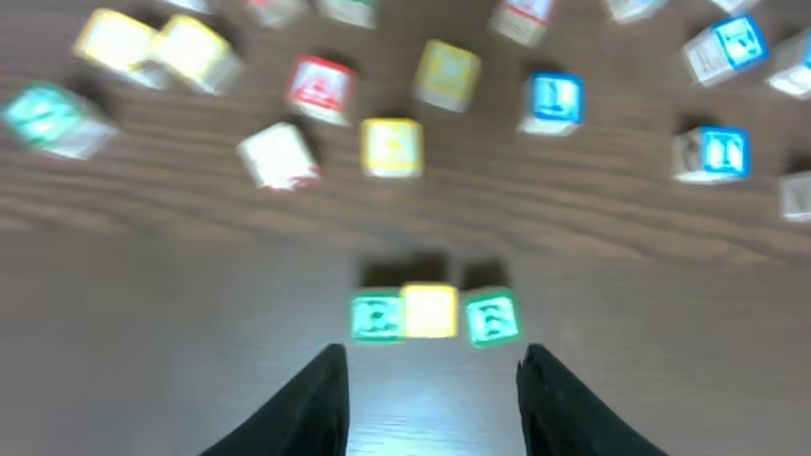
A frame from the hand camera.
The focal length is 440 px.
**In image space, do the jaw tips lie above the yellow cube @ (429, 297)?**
No

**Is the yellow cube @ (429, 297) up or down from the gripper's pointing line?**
Down

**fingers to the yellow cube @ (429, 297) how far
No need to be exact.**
6 inches

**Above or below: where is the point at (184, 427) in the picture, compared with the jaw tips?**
Below

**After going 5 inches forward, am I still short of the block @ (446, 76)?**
Yes

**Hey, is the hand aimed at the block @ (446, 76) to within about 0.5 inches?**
No

